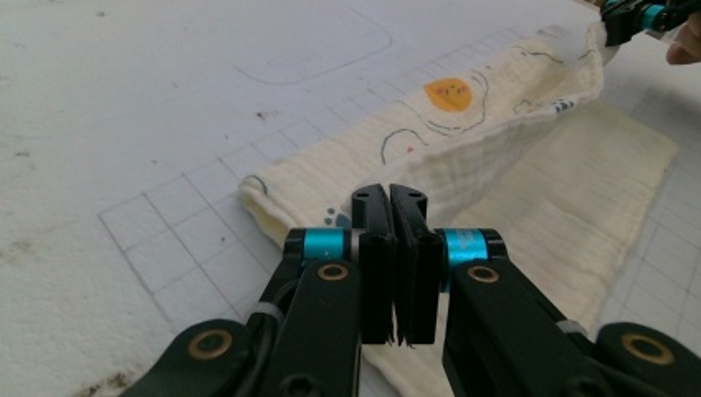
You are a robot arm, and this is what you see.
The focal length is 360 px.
Q1. The point at (68,225) and the point at (625,157): which is further from the camera?
A1. The point at (625,157).

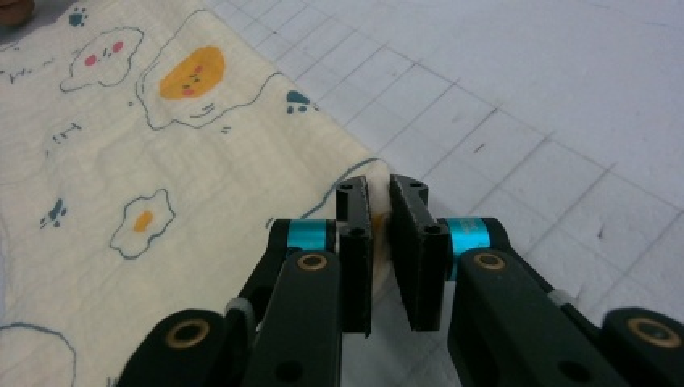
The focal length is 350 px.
Q2. The point at (412,57) and the point at (502,197): which is further from the camera?
A2. The point at (412,57).

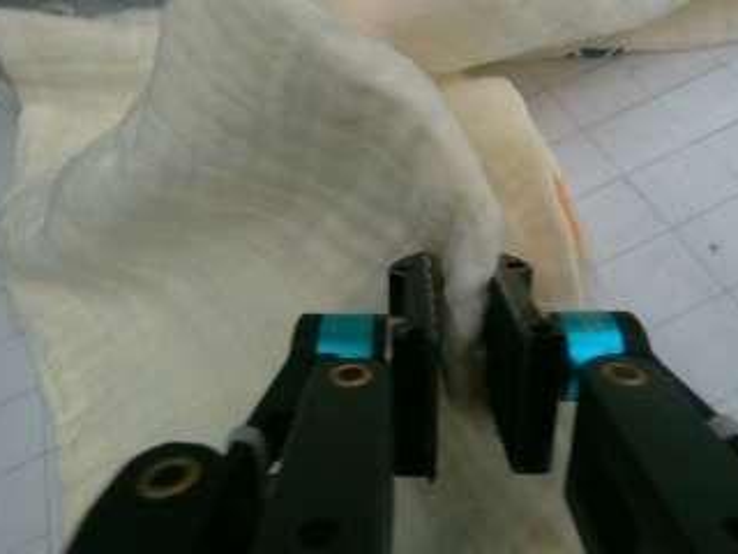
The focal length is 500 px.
Q3. The point at (430,460) and the point at (711,146): which is further from the camera?
A3. The point at (711,146).

